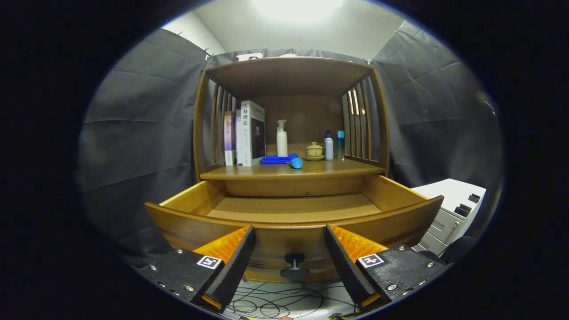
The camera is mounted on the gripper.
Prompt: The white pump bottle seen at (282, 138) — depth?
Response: It's 0.562 meters away.

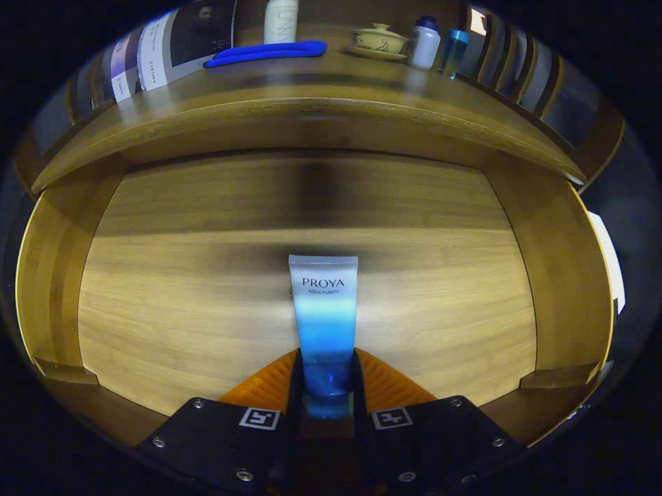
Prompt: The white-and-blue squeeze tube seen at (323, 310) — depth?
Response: It's 0.131 meters away.

